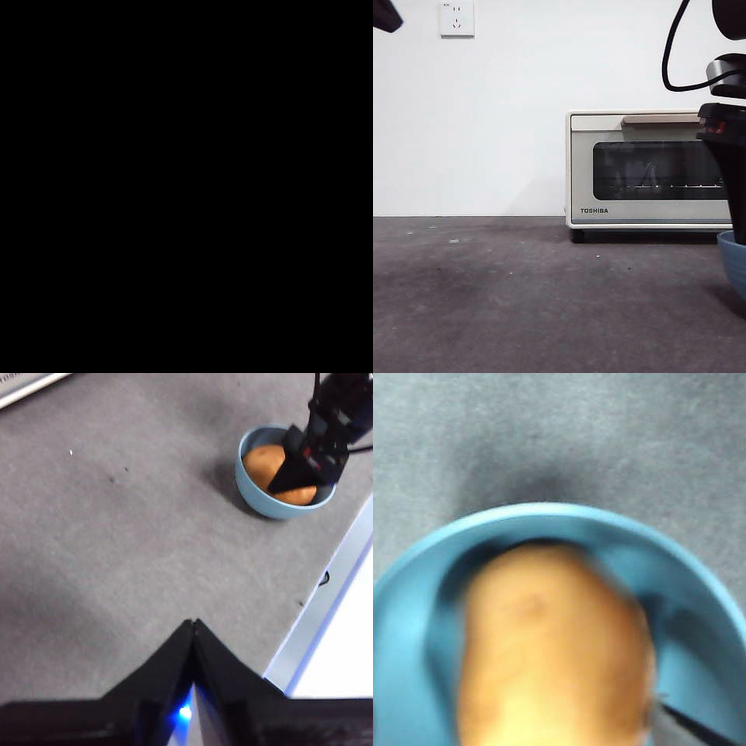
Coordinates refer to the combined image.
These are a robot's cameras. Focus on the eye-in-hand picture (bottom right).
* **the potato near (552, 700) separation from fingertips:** 1.6 centimetres
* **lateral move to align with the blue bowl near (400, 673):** 3.9 centimetres left
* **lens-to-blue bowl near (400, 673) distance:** 15.8 centimetres
